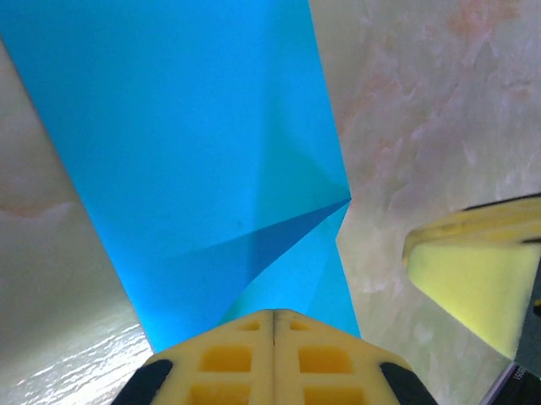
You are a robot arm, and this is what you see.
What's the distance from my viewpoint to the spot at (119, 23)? 0.106 meters
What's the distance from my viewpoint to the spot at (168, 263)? 0.119 meters
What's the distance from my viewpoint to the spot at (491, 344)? 0.100 meters
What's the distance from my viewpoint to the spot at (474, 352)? 0.277 meters
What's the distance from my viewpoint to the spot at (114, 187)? 0.108 meters
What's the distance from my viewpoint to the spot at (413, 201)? 0.212 meters
